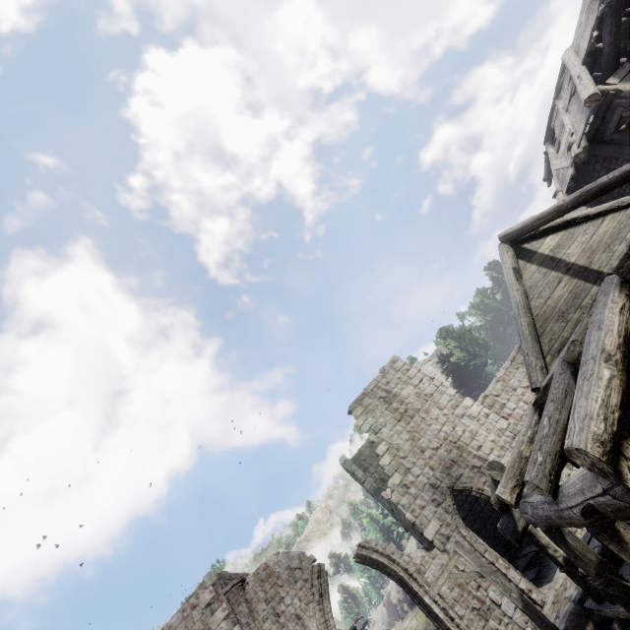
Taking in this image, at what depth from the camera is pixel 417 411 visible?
50.7ft

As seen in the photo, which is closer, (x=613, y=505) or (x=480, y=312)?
(x=613, y=505)

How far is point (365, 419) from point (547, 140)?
20.1 metres

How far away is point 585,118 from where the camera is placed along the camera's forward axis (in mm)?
13508

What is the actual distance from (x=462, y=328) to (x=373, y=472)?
1427 inches

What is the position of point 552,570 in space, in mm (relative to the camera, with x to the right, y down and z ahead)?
(8997, 9668, 11922)

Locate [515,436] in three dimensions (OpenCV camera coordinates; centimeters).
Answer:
(870, 528, 1368)

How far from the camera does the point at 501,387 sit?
639 inches

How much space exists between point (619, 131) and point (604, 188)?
8.44 metres

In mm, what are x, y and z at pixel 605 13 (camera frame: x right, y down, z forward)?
(12019, -12467, 13016)

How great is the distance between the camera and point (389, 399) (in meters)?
16.3

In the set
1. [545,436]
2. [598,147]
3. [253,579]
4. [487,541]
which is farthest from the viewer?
[487,541]

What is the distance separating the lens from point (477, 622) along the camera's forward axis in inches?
415

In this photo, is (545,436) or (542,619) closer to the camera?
(545,436)

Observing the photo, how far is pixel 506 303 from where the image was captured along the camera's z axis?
6350 cm

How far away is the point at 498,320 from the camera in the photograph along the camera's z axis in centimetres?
6475

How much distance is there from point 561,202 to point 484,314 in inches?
2521

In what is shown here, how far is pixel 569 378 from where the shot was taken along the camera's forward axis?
5617 millimetres

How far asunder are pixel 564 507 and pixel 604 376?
2463 millimetres

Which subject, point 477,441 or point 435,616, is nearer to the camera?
point 435,616

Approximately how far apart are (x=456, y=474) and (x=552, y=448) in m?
9.72

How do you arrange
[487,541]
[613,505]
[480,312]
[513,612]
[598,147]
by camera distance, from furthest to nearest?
[480,312] > [487,541] > [598,147] > [513,612] > [613,505]

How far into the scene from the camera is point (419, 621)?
30.3 metres
